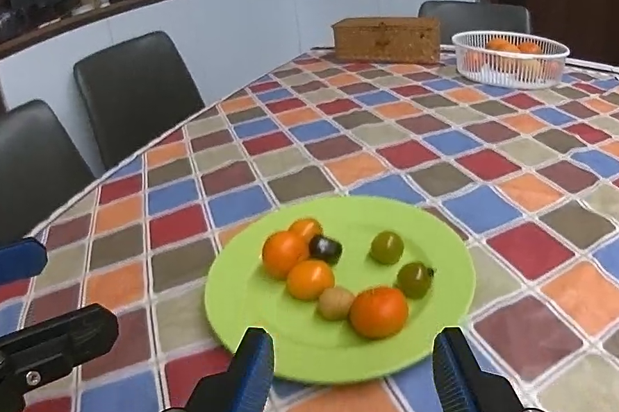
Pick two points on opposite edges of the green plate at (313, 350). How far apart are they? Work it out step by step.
Real span ≈ 21.2 cm
Opposite edges: (205, 290), (474, 290)
Apparent span = 474 − 205 = 269 px
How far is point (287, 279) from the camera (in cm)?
33.6
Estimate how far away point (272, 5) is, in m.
1.737
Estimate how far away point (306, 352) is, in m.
0.285
